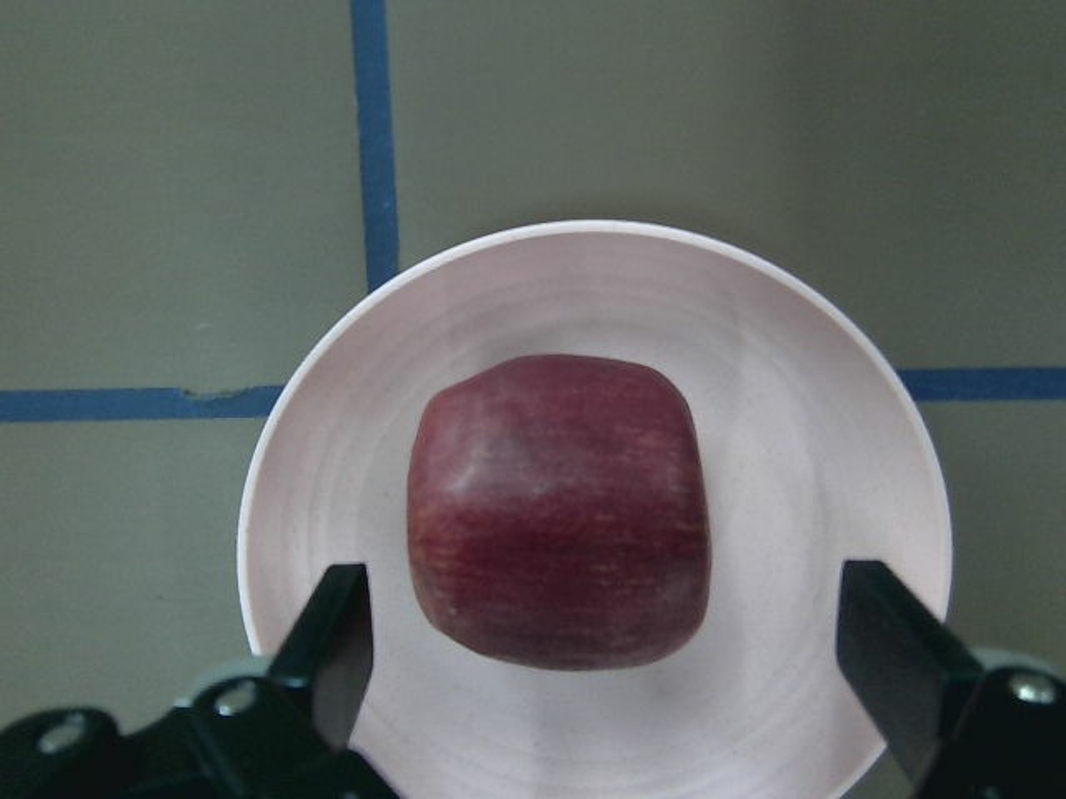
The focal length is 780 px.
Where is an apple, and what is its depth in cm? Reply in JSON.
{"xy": [560, 528], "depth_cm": 15.6}
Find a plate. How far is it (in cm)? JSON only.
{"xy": [816, 450], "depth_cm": 22.7}
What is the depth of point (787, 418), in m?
0.226
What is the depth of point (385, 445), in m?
0.232
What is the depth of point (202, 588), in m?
0.250
